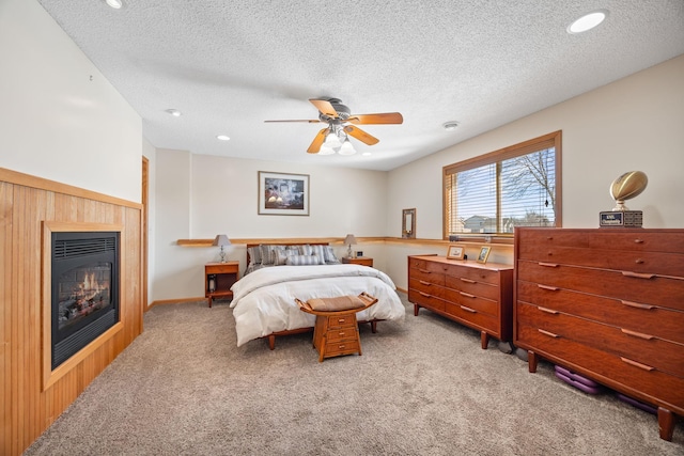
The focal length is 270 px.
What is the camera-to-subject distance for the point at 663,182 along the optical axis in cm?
202

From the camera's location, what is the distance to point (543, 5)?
60.5 inches

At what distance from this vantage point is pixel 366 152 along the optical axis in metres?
4.45

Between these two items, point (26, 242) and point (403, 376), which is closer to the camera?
point (26, 242)

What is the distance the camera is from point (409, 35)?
1.78 metres

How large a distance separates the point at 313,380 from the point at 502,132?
342cm

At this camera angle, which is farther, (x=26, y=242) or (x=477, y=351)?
(x=477, y=351)

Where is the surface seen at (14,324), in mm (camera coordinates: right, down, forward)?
(-1700, 499, 1413)

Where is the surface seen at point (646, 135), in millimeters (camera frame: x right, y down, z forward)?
(2355, -720, 2109)

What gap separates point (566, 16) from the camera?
1.61m

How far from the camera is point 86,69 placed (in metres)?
2.04

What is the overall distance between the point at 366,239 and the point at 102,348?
4356 mm

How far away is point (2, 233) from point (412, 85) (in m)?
2.84

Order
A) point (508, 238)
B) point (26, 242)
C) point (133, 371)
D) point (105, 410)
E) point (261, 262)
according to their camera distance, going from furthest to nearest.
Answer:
point (261, 262)
point (508, 238)
point (133, 371)
point (105, 410)
point (26, 242)

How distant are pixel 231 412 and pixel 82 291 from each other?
1.47m

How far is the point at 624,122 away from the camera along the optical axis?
223 cm

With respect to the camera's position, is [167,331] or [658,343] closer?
[658,343]

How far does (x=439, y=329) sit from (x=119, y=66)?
159 inches

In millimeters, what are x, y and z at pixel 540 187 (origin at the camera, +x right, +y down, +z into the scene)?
(2155, -442, 2961)

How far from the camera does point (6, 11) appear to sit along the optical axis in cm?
139

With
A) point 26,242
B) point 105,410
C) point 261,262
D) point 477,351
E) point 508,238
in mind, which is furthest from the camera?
point 261,262

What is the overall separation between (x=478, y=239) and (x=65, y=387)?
4197mm

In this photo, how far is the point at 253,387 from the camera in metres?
2.09
